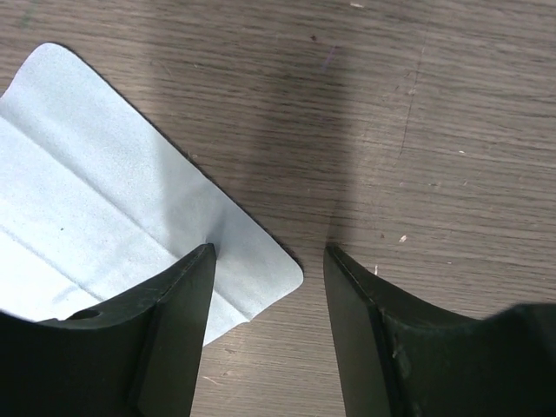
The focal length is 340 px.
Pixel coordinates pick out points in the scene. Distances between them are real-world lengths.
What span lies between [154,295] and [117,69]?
0.258ft

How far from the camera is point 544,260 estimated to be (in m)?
0.150

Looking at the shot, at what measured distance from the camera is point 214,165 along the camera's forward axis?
0.132m

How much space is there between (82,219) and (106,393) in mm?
104

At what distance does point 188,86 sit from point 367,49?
0.061 m

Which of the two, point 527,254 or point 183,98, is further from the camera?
point 527,254

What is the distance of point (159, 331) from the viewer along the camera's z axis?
8.0cm

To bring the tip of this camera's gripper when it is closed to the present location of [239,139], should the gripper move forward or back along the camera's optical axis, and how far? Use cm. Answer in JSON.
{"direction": "back", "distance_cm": 2.3}

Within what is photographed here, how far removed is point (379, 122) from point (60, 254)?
5.89 inches

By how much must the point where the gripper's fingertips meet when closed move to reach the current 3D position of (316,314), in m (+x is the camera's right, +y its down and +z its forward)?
(0.024, 0.033, 0.020)

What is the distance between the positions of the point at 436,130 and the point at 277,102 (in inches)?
2.30

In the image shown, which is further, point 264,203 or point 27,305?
point 27,305

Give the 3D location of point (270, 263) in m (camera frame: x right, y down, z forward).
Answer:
(-0.001, 0.023, 0.155)

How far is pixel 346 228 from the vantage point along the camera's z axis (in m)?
0.144

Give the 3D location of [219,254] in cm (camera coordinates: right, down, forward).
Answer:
(-2.4, 1.9, 15.3)

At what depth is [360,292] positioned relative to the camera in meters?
0.092

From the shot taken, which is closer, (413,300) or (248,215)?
(413,300)

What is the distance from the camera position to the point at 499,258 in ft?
0.492

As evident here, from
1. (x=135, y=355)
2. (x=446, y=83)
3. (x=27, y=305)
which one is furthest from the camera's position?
(x=27, y=305)

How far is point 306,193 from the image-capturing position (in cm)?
13.7

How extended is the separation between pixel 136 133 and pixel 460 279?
15.3 cm

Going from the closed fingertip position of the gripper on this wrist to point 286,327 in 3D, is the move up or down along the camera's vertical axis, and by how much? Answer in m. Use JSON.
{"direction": "down", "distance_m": 0.042}

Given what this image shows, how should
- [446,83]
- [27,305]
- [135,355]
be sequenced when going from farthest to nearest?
[27,305], [446,83], [135,355]

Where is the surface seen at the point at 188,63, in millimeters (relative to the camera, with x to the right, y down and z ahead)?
(-28, -50, 114)

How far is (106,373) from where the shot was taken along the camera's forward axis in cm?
5.8

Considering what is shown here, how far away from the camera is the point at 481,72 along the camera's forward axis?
0.113m

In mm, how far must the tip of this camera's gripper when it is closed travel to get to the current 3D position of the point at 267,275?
15
